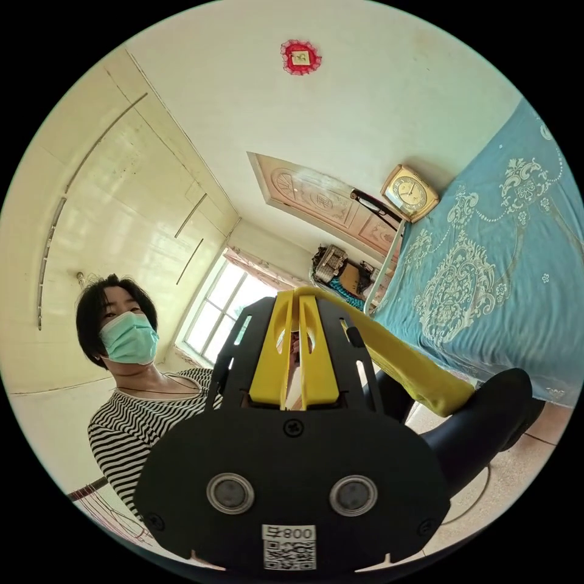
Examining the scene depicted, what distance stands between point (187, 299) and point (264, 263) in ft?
6.099

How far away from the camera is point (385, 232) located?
63.23 inches

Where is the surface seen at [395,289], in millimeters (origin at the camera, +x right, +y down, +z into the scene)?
(599, -39, 911)

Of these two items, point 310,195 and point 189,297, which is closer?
point 310,195

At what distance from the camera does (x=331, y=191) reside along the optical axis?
59.22 inches

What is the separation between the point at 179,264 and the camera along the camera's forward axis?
2.542 meters

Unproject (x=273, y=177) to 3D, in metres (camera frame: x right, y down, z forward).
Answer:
(-0.248, -1.407, 1.729)

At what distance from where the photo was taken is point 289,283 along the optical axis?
312.7 centimetres

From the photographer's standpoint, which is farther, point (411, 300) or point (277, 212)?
point (277, 212)

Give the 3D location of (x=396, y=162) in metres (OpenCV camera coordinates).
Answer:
(0.644, -0.837, 0.754)

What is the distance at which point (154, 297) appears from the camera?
2302 millimetres

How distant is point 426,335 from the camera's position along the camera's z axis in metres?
0.469

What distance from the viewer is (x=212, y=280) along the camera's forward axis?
139.84 inches

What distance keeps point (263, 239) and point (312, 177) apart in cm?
206.3

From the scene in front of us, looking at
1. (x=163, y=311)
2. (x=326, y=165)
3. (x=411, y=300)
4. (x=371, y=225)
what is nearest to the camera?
(x=411, y=300)

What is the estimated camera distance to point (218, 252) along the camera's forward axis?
336.7 cm

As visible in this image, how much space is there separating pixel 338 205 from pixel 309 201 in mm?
390

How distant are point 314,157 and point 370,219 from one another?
2.739ft

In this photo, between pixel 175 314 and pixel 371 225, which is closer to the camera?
pixel 371 225

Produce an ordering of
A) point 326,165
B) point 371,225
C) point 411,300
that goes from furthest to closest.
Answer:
point 371,225, point 326,165, point 411,300

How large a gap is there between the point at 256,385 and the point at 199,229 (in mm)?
3188

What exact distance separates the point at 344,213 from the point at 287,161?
0.820m

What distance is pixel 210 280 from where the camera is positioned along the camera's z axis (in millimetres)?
3512
